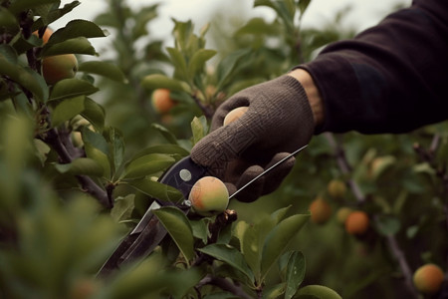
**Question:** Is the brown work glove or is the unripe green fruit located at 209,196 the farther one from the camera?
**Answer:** Checking the brown work glove against the unripe green fruit located at 209,196, the farther from the camera turns out to be the brown work glove.

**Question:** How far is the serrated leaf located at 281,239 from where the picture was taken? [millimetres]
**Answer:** The camera sees the serrated leaf located at 281,239 at a depth of 811 mm.

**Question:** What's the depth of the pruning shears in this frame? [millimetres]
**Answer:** From where the picture was taken, the pruning shears are about 825 mm away.

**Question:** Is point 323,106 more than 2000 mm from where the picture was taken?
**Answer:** No

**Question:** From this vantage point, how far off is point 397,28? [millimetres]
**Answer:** Judging by eye, point 397,28 is 1158 mm from the camera.

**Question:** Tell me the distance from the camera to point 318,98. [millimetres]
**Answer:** From the lens, point 318,98 is about 1076 mm away.

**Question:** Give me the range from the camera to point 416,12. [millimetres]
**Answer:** Looking through the camera, point 416,12 is about 1166 mm away.

